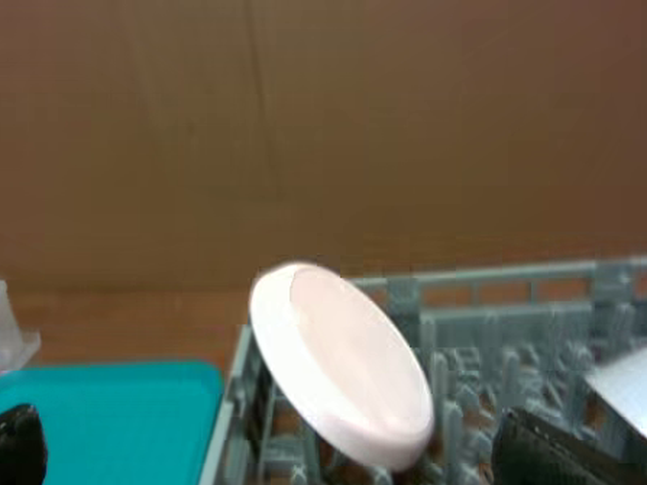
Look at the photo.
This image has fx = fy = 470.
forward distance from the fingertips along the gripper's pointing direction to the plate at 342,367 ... 20.1 centimetres
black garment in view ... no
